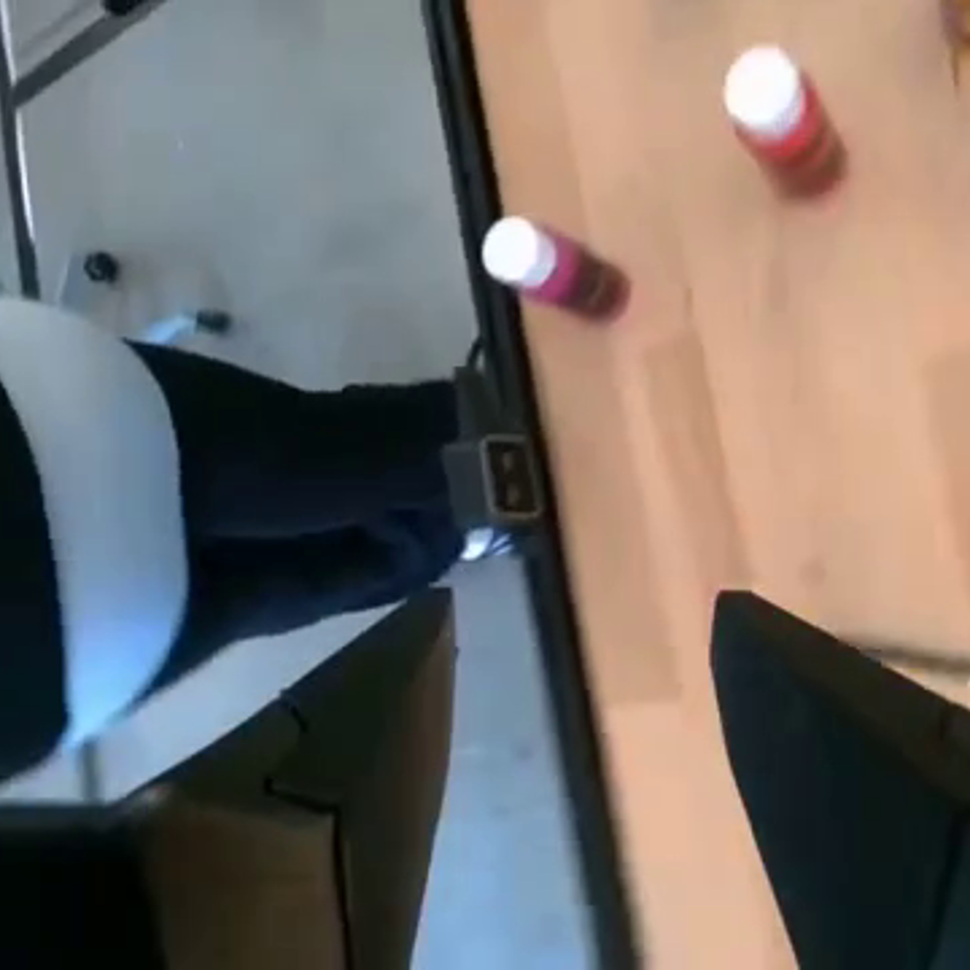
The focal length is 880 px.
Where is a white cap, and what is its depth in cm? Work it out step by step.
Position in the image: (518, 254)
Opposite edges: (486, 236), (553, 270)
Apparent span = √((553 − 486)² + (270 − 236)²) = 75 px
True span ≈ 3.3 cm
Depth = focal length × true span ÷ apparent span = 880 × 3.3 ÷ 75 = 38.7 cm
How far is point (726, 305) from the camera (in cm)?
43.4
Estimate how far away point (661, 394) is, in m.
0.451
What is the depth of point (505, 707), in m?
1.445
